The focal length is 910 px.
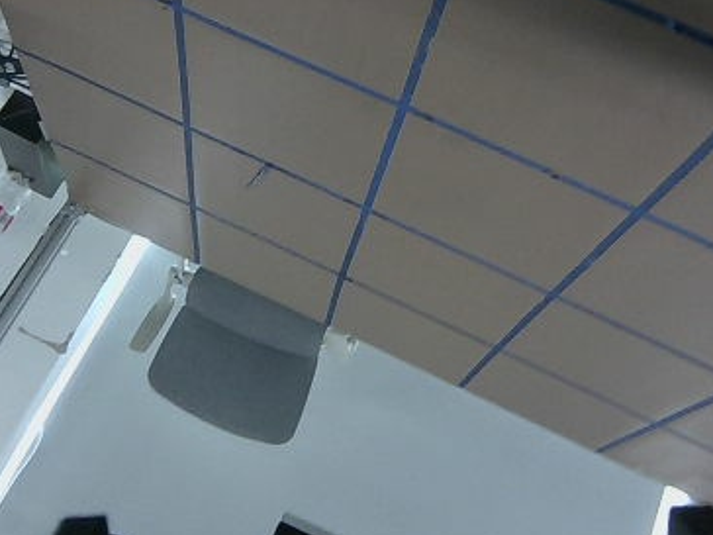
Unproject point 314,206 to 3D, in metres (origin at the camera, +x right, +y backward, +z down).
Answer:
(-0.053, -1.134, -0.076)

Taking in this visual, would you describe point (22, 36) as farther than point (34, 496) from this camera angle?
No

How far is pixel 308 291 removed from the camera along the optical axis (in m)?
1.412

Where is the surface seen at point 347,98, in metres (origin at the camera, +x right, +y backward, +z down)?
(-0.009, -0.882, -0.165)

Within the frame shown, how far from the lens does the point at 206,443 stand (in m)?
2.568

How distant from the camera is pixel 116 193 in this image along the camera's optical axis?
1.387 meters

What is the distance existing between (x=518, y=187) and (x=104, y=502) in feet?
6.389

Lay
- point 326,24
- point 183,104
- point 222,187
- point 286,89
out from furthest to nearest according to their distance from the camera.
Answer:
point 222,187, point 183,104, point 286,89, point 326,24

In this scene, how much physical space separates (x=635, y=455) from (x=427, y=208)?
647 mm

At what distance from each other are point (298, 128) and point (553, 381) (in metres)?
0.565

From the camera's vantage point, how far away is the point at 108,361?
2.596 m

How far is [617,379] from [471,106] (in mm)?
542

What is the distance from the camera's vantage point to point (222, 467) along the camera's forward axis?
2.555 m

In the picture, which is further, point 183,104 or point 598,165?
point 183,104

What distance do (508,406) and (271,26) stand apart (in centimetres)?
85.4

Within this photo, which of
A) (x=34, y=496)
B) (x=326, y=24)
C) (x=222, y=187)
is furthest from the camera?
(x=34, y=496)

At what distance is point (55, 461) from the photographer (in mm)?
2513

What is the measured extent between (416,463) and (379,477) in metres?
0.112

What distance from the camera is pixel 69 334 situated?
2591 millimetres

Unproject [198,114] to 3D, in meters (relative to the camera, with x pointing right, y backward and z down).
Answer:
(-0.183, -1.042, -0.177)

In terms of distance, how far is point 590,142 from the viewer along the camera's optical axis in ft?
2.582

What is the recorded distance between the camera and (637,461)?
4.746 ft

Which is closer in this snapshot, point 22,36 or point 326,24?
point 326,24
